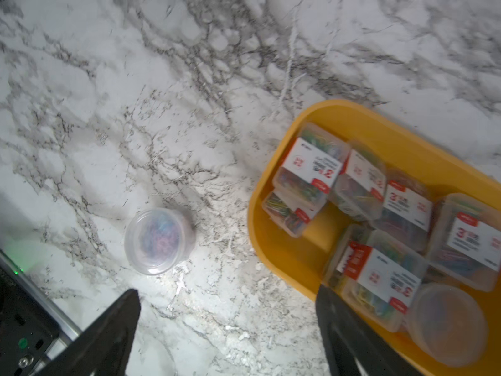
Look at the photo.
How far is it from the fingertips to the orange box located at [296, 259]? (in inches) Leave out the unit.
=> 6.5
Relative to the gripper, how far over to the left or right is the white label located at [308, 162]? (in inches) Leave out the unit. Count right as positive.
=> 3.0
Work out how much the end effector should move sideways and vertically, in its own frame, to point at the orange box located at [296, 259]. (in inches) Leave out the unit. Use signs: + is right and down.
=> [3.0, 3.6]
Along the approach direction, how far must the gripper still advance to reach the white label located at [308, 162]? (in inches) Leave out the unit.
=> 5.1
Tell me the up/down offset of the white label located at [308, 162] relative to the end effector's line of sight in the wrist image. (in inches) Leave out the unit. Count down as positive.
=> -0.5
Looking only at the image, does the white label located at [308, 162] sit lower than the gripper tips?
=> no
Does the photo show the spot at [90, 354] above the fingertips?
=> no
